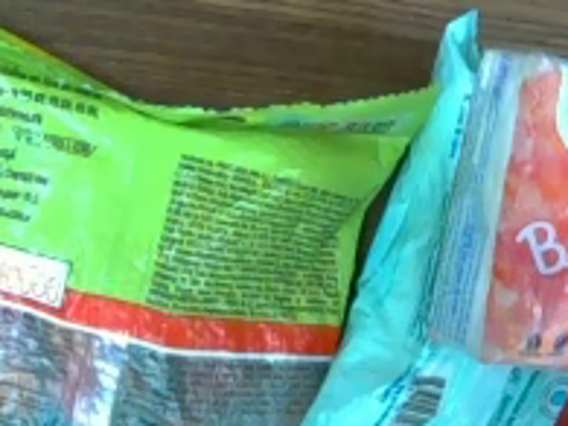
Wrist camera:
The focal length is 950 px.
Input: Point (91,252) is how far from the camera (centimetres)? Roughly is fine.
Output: 23
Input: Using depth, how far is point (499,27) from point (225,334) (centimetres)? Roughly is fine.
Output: 12
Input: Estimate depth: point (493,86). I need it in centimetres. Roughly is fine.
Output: 22
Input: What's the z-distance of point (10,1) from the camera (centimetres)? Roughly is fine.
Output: 25
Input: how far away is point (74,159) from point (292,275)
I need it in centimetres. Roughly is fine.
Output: 6
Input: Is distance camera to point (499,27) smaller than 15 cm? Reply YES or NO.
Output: NO.
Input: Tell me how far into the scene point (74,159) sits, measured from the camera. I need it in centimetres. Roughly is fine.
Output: 23
